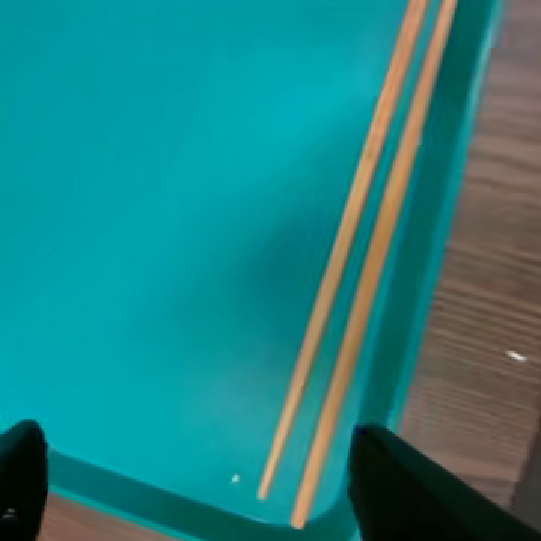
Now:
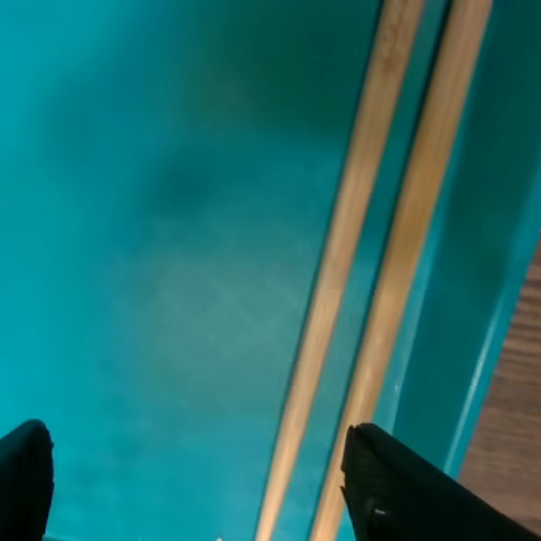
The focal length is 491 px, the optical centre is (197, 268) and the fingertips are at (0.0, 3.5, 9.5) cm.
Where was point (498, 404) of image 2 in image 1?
[437, 376]
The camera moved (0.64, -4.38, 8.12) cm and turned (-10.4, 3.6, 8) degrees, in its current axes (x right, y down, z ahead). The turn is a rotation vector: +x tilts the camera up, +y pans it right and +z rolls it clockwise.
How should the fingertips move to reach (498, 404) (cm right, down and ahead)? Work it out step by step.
Match in image 1: (437, 376)
Lens distortion: small
Corrected for the turn = (437, 376) rotated by (10.4, -3.6, -8) degrees = (402, 253)
Parallax in y = 253 - 404 = -151 px
Pixels from centre = 253 - 268 = -15 px
Depth = (focal length * move down - pixels from centre * move ahead) / parallax = (491 * (-4.38) - (-15) * 8.12) / (-151) = (-2150.58 - (-121.8)) / (-151) = -2028.78 / (-151) = 13.4 cm
Right of the camera = (x - centre x) * depth / focal length = (498 - 197) * 13.4 / 491 = 8.2 cm
Down from the camera = (y - centre y) * depth / focal length = (404 - 268) * 13.4 / 491 = 3.7 cm
Offset = (right, down, depth) - fingertips = (8.2, 3.7, 13.4) - (0.0, 3.5, 9.5) = (8.2, 0.2, 3.9) cm
Between the fingers? no
